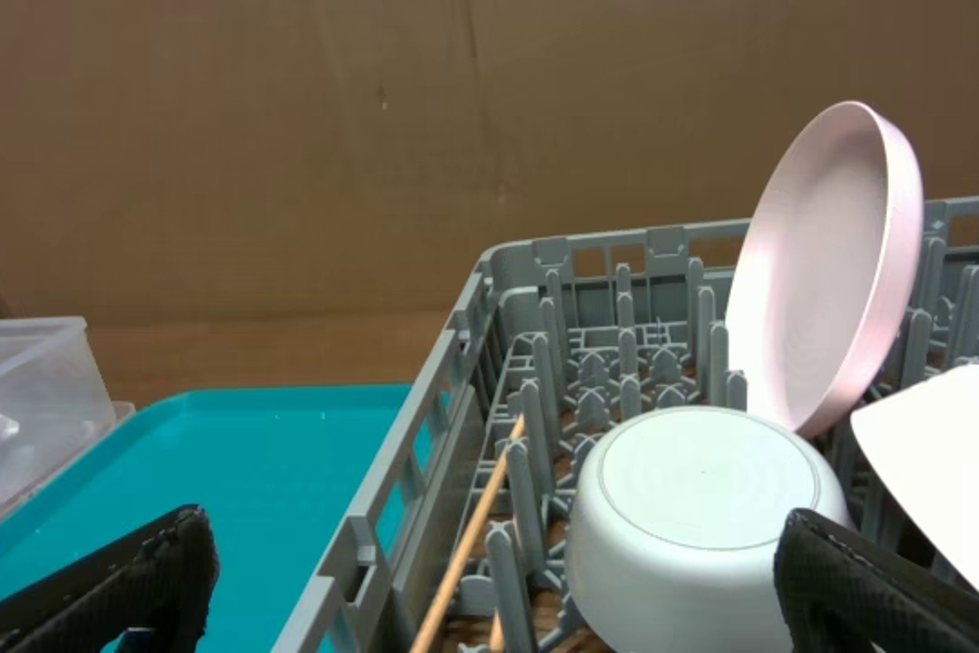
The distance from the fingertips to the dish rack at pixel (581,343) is 399 millimeters.
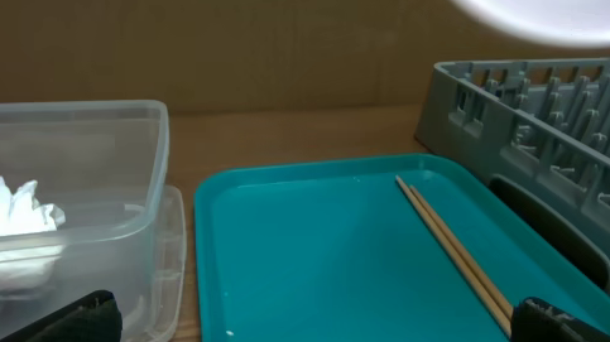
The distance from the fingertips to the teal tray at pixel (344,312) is 223 millimeters.
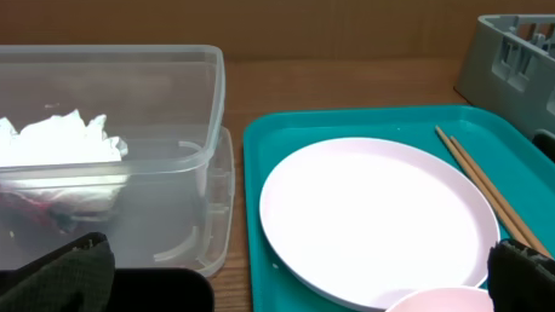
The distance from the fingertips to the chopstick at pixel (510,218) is 304 millimeters.
